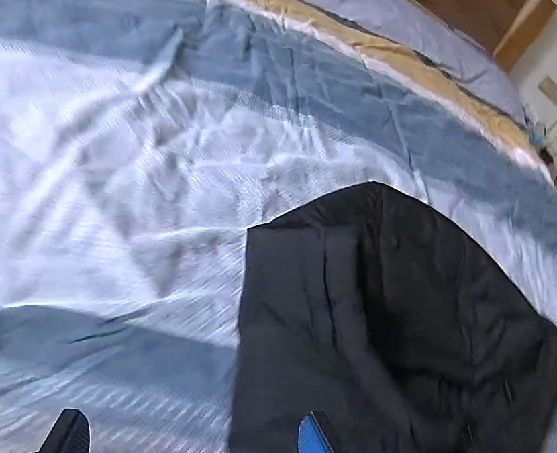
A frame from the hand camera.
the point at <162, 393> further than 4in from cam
Yes.
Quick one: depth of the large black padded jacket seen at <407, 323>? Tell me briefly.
Maybe 10.6in.
